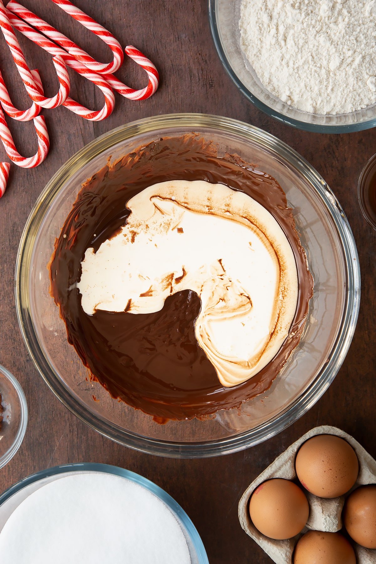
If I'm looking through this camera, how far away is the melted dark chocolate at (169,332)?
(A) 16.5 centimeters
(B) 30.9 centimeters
B
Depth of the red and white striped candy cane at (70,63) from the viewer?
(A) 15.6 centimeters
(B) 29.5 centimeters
B
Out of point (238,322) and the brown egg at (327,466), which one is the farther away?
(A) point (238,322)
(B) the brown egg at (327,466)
A
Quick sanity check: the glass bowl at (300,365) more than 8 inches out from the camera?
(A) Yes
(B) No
A
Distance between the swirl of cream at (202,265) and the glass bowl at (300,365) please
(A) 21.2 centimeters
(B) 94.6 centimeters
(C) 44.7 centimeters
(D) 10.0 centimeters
D
